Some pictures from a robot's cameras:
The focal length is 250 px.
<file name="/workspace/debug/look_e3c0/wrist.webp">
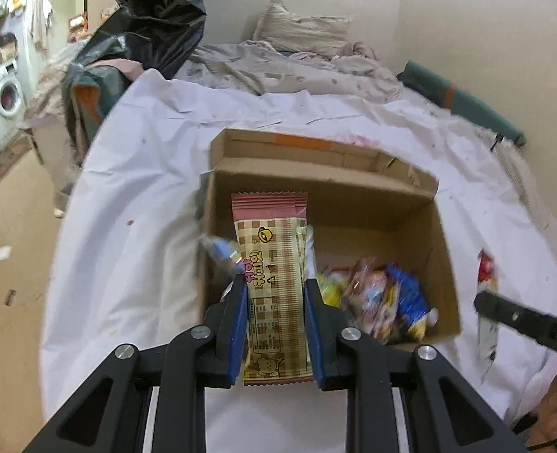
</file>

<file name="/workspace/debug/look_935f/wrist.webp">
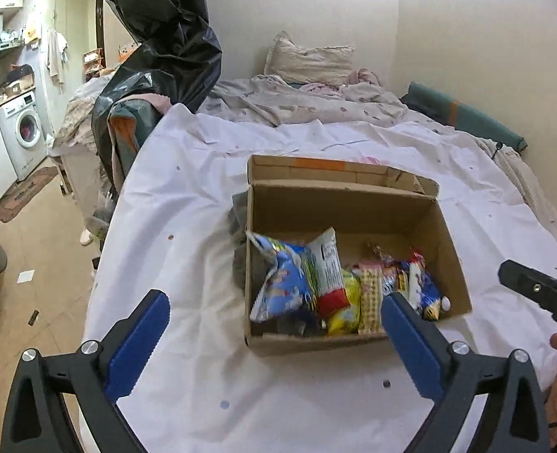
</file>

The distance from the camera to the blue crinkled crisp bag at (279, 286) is 237 mm.
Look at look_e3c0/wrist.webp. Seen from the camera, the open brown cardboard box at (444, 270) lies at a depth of 259 mm.
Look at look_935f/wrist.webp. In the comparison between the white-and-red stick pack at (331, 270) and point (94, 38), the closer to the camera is the white-and-red stick pack at (331, 270).
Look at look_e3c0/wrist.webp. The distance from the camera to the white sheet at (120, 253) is 304 mm.
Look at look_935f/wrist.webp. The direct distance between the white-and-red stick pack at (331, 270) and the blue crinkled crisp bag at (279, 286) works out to 74 mm.
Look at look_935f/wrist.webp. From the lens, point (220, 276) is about 363 mm away.
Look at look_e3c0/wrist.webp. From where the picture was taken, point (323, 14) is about 1139 mm away.
